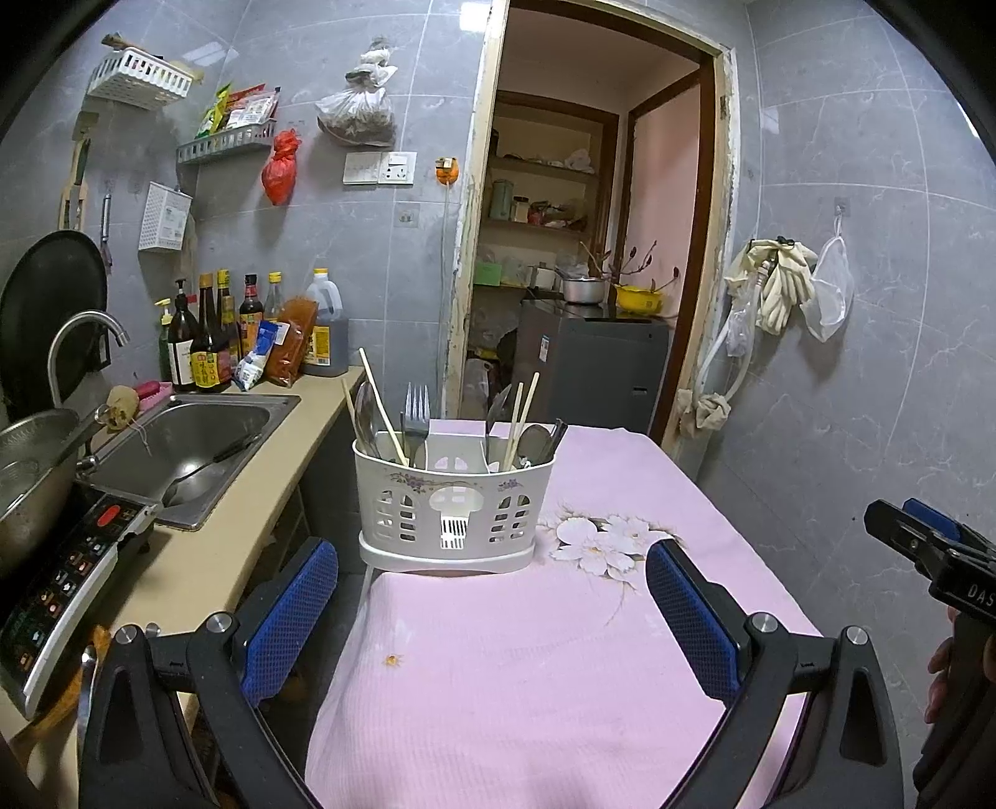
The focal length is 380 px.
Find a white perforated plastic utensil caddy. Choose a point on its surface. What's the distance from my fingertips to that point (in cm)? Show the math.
Where the fingertips would meet: pixel (491, 532), depth ≈ 13.1 cm
White perforated plastic utensil caddy: pixel (451, 515), depth ≈ 33.8 cm
Ahead = object depth − fingertip depth = 33.8 − 13.1 = 20.7 cm
Right of the fingertips ≈ -3.6 cm
Down from the fingertips ≈ 3.9 cm
Distance = √(ahead² + right² + down²) = √(20.7² + (-3.6)² + 3.9²) = 21.4 cm
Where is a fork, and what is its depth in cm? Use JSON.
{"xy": [416, 400], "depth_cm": 38.4}
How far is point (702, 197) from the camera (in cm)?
88.2
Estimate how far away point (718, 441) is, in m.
1.07
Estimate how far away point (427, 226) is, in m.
0.80
